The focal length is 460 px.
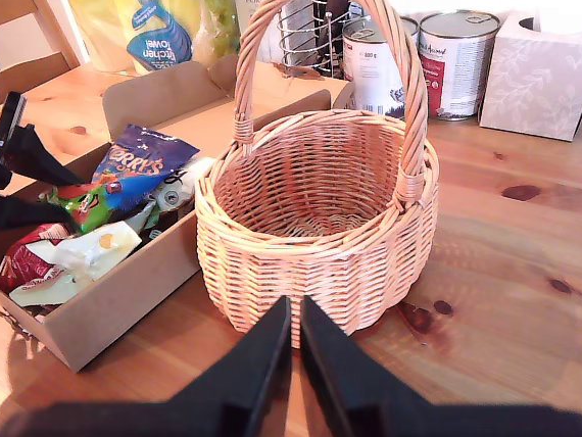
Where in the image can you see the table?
(527, 283)

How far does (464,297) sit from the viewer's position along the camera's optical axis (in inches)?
16.21

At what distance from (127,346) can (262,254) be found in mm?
180

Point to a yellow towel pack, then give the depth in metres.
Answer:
(147, 11), 0.769 metres

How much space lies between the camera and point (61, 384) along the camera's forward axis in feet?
1.26

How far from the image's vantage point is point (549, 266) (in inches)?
16.92

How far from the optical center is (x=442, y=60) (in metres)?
0.60

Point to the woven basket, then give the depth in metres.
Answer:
(312, 210), 0.499 metres

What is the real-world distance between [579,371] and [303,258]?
0.23m

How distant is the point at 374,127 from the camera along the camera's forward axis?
44.0 centimetres

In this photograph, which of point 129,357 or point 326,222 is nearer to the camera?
point 129,357

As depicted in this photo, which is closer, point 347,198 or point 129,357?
point 129,357

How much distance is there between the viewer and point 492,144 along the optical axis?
59.6 cm

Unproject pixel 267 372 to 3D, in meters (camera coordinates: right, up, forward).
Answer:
(-0.005, -0.029, 0.088)

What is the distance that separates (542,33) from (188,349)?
0.53 meters

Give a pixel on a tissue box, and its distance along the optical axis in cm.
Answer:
(544,66), 54.4 cm

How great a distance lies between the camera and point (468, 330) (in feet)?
1.27

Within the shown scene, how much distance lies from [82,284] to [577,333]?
1.380 feet

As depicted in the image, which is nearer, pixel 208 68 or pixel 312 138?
pixel 312 138

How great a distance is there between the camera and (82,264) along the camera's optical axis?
0.41m

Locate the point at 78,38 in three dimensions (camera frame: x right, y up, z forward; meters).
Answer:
(-0.456, 0.386, 0.987)
